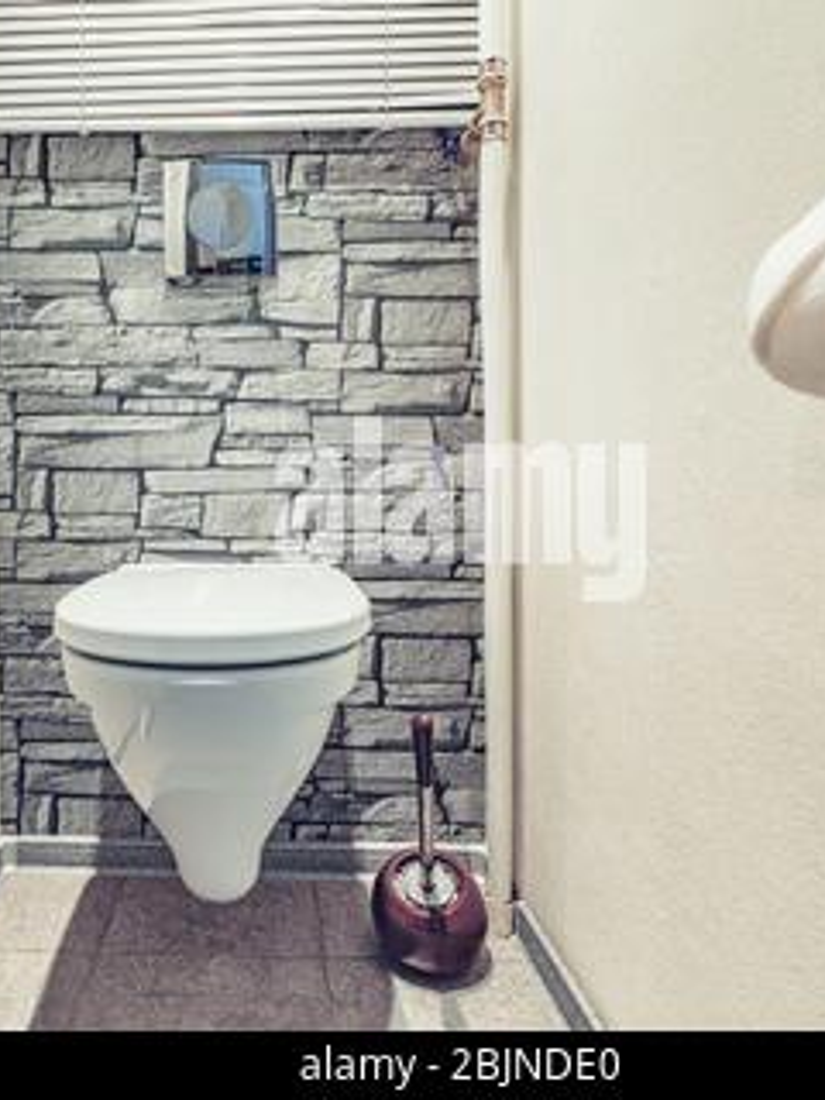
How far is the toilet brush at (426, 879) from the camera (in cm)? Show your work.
Opposite edges: (411, 724), (479, 964)
Physical size parallel to the image plane ~ 34.3 cm
Size in pixels = sqrt((479 - 411)**2 + (964 - 724)**2) = 249 px
Focal length ~ 850 px
Depth = focal length * physical size / size in pixels = 850 * 34.3 / 249 = 117.1 cm
